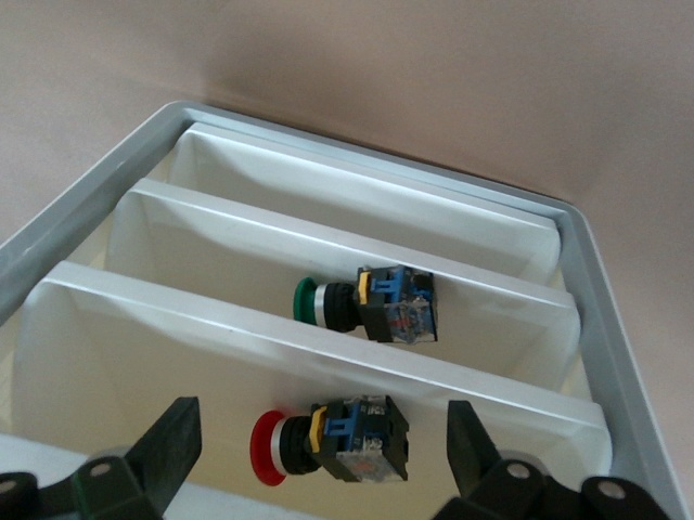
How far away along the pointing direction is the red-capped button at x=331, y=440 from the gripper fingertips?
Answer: about 3.7 centimeters
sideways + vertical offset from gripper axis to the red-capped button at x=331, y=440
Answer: 0.1 centimeters right and 2.7 centimeters down
